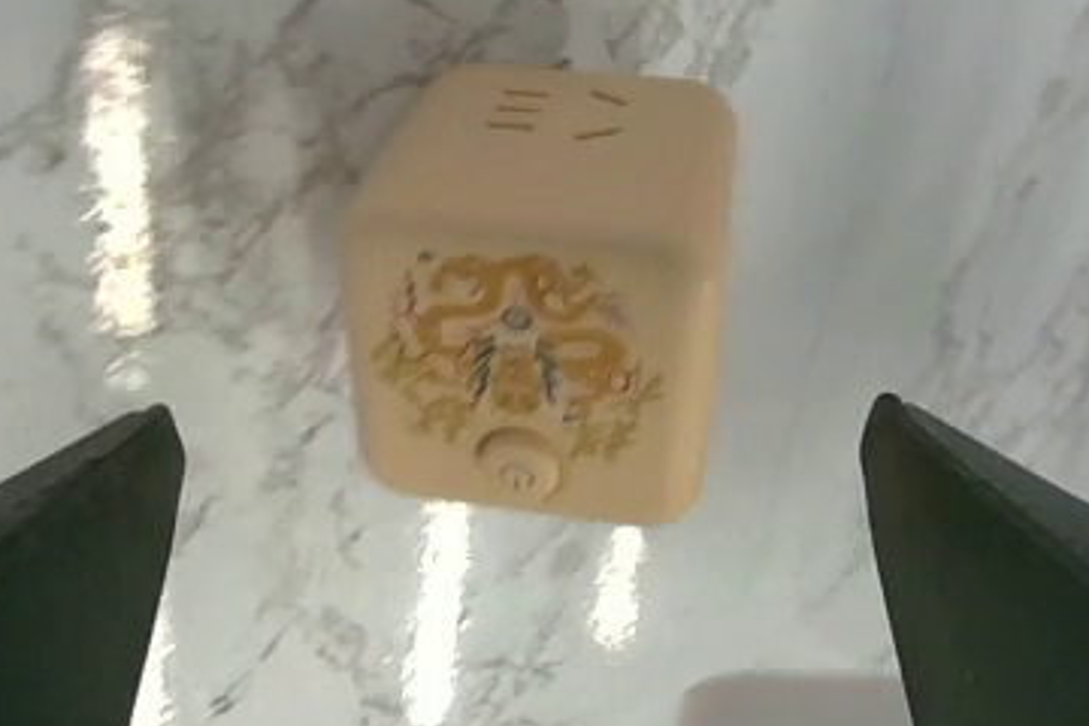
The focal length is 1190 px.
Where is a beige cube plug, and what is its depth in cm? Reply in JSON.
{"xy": [536, 228], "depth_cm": 16.5}
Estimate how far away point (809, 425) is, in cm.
35.0
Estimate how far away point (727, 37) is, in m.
0.257
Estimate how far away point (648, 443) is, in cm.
18.0
